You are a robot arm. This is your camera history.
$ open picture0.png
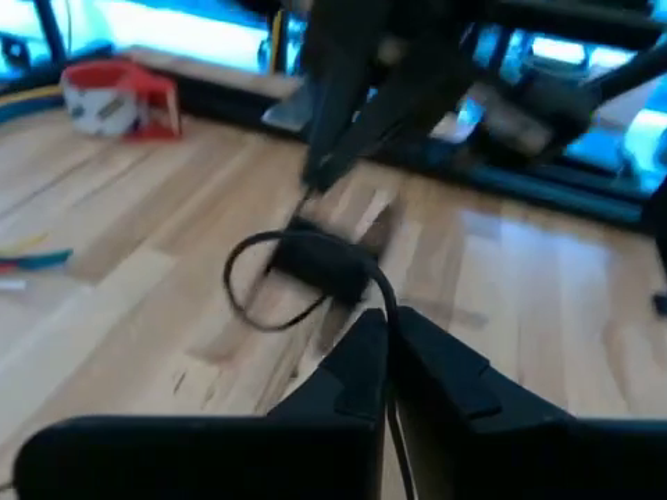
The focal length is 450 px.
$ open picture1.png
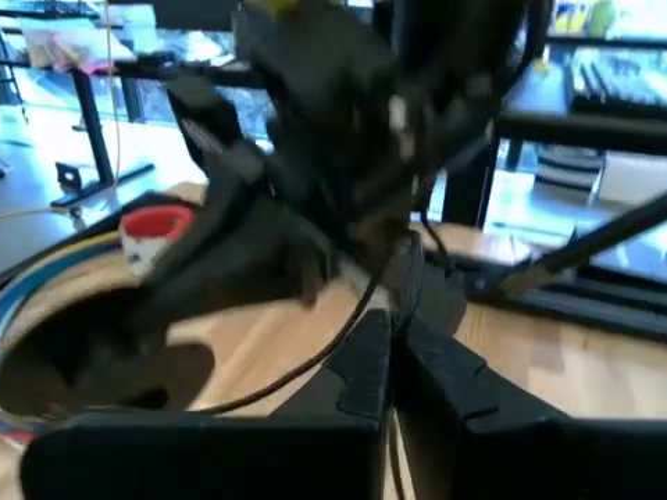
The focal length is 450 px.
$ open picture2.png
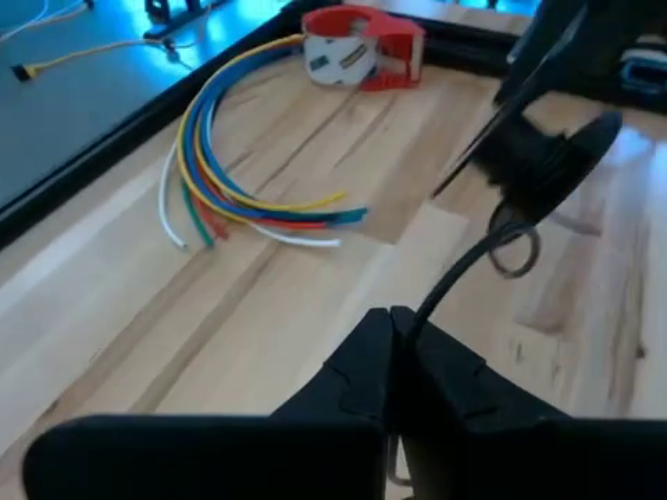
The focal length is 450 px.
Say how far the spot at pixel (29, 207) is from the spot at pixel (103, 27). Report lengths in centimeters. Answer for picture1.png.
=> 116.4 cm
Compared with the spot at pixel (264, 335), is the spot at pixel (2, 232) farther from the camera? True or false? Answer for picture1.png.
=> True
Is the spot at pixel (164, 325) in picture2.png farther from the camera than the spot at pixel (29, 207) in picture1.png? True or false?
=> False
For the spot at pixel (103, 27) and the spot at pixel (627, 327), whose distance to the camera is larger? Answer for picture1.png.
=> The spot at pixel (103, 27)
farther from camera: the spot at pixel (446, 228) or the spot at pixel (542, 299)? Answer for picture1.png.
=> The spot at pixel (446, 228)
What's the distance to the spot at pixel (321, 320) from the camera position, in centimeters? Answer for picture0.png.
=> 34.4 cm
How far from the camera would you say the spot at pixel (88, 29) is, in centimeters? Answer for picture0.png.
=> 304.3 cm
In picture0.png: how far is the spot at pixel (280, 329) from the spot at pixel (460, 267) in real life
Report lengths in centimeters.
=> 17.7 cm
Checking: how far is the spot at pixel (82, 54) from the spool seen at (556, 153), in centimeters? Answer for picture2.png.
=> 298.7 cm
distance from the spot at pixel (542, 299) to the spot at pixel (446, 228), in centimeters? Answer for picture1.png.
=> 19.1 cm
